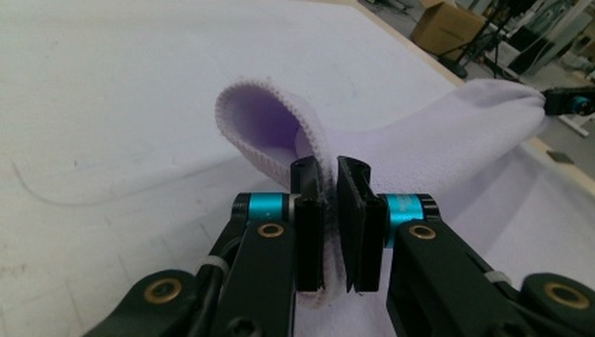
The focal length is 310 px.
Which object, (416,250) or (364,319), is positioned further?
(364,319)

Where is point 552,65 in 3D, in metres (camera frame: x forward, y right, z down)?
(3.210, 2.701, -1.096)

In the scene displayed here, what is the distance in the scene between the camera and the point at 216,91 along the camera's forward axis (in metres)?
0.236

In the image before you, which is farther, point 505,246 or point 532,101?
point 532,101

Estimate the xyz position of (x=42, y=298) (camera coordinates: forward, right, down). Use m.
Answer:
(0.117, -0.099, 0.050)

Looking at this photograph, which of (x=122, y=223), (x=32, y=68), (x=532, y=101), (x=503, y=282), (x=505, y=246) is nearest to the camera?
(x=503, y=282)

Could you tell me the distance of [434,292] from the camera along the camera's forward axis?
0.177 ft

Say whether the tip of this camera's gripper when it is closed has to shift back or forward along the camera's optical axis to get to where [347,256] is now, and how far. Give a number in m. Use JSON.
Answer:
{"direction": "back", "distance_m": 0.026}

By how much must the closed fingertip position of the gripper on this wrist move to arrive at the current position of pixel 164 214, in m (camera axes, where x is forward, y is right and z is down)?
(0.043, -0.078, 0.016)

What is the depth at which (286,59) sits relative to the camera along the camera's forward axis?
12.08 inches

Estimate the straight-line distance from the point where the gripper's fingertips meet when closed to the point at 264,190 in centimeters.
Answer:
8.1

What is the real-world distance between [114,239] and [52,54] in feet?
0.489

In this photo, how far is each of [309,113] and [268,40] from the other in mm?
247

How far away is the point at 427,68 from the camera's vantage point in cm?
43.7

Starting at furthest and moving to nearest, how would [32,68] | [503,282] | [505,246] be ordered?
[505,246], [32,68], [503,282]

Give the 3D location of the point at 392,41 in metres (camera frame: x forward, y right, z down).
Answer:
(0.460, 0.143, -0.193)

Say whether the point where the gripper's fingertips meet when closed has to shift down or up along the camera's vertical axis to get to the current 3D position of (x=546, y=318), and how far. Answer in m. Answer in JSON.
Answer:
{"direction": "down", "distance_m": 0.017}

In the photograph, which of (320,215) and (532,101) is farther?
(532,101)

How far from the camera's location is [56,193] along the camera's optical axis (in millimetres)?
144

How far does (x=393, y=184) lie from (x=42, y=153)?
0.195 metres

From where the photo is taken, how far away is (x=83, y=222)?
0.140 metres

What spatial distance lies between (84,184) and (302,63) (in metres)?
0.229

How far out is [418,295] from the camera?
0.199ft

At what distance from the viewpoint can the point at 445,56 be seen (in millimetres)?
2566

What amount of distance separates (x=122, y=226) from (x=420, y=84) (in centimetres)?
36.7

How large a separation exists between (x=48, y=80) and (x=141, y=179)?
9.4cm

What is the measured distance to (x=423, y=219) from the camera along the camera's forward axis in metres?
0.079
